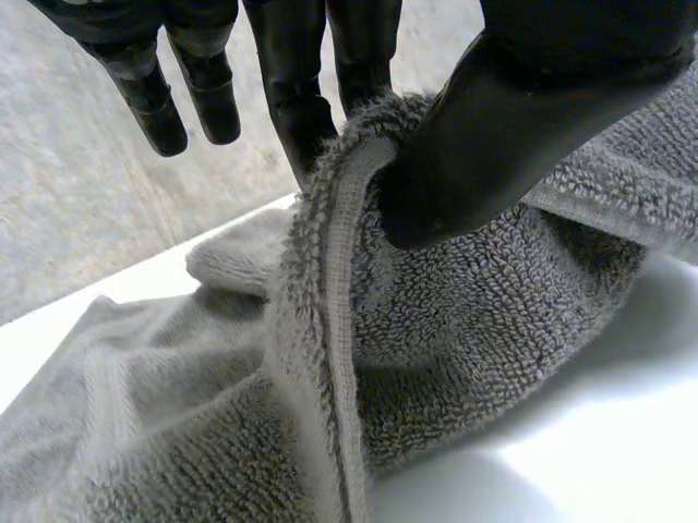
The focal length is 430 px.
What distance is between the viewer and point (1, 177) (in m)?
0.540

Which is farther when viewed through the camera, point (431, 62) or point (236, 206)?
point (431, 62)

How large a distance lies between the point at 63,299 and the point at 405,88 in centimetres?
73.8

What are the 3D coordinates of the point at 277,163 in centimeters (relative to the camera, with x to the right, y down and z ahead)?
(-12.9, -18.0, 76.2)

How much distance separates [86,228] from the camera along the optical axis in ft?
1.971

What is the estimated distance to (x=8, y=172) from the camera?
543 millimetres

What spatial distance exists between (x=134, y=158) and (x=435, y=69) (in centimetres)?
66.6

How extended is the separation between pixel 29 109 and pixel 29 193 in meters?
0.108

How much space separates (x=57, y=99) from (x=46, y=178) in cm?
10.5

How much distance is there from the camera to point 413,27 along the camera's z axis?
0.904 metres

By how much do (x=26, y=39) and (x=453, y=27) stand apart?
0.814 m

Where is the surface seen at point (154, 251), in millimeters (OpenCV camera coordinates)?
(-301, -22, 656)

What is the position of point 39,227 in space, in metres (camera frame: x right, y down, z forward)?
(-0.416, -0.051, 0.569)

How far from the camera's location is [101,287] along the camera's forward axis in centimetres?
59.1

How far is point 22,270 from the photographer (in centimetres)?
56.3

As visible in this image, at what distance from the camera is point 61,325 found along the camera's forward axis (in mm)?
500

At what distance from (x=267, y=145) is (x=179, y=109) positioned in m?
0.153

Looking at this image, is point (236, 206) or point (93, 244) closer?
point (93, 244)

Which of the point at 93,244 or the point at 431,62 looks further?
the point at 431,62

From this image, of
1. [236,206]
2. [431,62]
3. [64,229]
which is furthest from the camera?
[431,62]

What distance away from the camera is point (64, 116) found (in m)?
0.571

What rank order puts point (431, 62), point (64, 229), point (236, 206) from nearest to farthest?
1. point (64, 229)
2. point (236, 206)
3. point (431, 62)

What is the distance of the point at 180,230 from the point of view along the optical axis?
2.219ft
